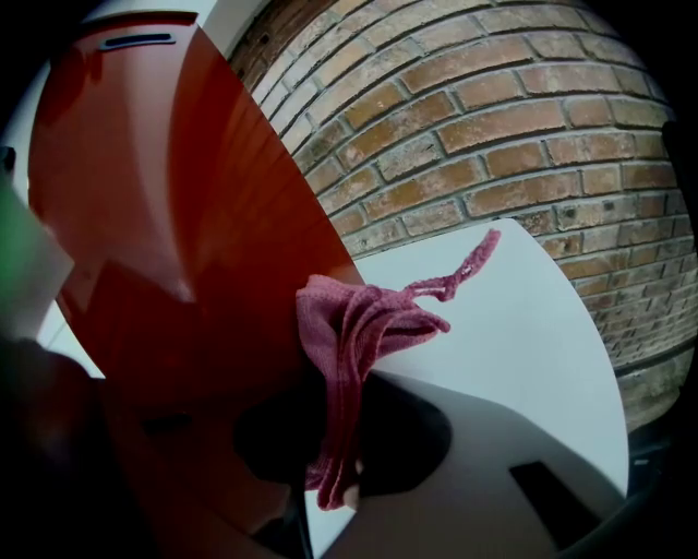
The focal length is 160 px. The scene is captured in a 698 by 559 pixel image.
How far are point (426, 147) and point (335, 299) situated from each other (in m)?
0.302

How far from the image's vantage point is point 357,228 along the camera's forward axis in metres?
0.384

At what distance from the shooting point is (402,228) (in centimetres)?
33.3

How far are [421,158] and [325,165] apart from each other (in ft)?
0.655

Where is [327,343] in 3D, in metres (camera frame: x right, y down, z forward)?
(-0.012, 0.038, 0.100)

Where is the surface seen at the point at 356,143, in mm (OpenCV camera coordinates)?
(17, -270, 262)

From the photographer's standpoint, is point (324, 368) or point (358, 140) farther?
point (358, 140)

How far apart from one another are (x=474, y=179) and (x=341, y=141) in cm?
25.9

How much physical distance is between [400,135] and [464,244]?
0.227 m

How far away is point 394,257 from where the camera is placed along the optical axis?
367 mm

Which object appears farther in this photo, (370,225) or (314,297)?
(370,225)

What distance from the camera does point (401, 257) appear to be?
0.352 m

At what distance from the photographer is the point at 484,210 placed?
23.3 cm

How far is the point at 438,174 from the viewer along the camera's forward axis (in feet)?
0.778

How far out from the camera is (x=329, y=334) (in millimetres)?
102

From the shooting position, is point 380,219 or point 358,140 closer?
point 358,140

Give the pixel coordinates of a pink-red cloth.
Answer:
(349, 326)

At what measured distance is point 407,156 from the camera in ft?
0.796
